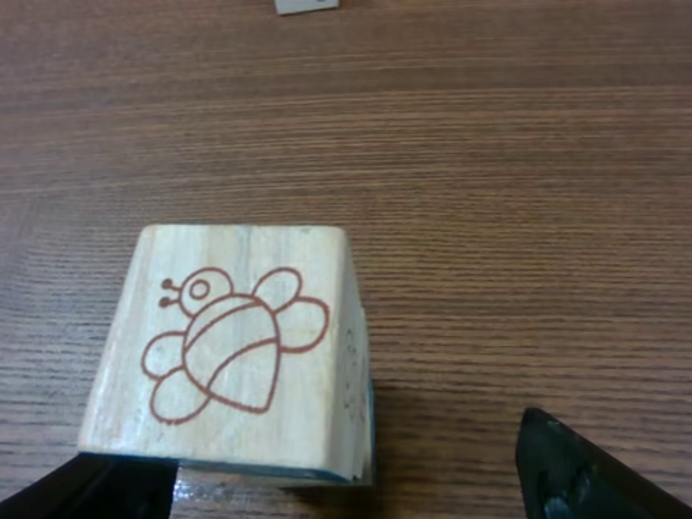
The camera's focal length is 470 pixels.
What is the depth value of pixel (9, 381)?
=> The depth is 0.153 meters.
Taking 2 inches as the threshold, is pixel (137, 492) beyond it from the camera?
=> yes
